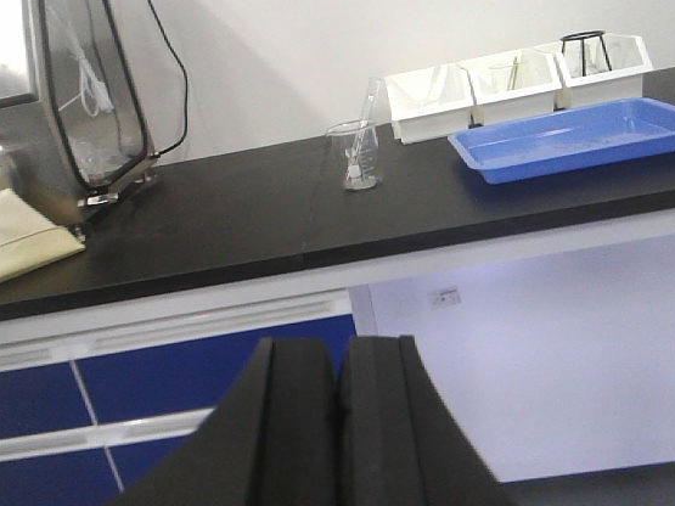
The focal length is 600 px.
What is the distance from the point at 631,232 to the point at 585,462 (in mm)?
761

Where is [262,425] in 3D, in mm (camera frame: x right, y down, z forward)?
(-11, 26, 90)

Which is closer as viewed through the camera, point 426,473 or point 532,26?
point 426,473

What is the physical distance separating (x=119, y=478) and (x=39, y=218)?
0.41 m

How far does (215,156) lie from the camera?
1469 millimetres

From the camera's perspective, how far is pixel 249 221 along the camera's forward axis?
909mm

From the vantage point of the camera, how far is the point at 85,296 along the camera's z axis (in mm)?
782

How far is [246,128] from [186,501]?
56.44 inches

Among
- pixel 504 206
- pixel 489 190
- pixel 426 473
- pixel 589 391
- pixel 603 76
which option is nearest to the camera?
pixel 426 473

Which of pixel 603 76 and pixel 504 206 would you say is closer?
pixel 504 206

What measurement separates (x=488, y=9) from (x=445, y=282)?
630 millimetres

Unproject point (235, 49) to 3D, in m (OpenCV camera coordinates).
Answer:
(-0.240, -0.475, 1.380)

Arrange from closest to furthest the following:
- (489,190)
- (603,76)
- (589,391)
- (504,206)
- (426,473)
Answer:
(426,473)
(504,206)
(489,190)
(603,76)
(589,391)

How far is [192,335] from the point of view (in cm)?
81.4

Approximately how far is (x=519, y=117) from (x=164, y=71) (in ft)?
2.69

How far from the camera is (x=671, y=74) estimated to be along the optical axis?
49.68 inches

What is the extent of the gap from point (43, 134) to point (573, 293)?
0.97 m

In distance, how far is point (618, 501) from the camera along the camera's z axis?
1242 millimetres

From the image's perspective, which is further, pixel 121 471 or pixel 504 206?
pixel 121 471

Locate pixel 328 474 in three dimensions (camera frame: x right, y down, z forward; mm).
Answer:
(-1, 30, 83)

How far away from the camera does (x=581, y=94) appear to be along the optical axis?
1.11m

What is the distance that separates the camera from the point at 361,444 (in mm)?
86

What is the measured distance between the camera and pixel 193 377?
837 mm
